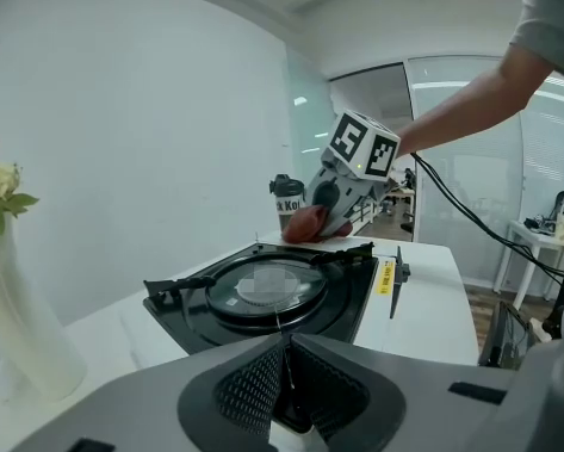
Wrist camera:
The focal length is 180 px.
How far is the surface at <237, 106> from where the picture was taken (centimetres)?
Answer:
103.8 cm
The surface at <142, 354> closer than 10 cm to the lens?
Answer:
No
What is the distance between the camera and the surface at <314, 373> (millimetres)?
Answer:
70 mm
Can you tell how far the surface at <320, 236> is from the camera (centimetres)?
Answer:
29.8 cm
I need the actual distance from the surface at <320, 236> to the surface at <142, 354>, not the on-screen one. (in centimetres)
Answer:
32.9 cm
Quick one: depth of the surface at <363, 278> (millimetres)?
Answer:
169 mm
